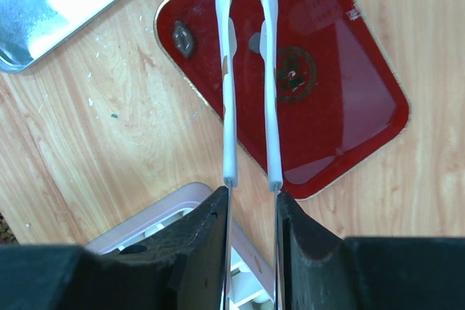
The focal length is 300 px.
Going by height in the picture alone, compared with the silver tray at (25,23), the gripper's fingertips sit lower.
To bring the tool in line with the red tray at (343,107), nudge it right.
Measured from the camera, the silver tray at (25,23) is 262 millimetres away.
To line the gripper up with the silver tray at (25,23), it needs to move 208 millimetres to the left.
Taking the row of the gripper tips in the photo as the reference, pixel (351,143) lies above it.
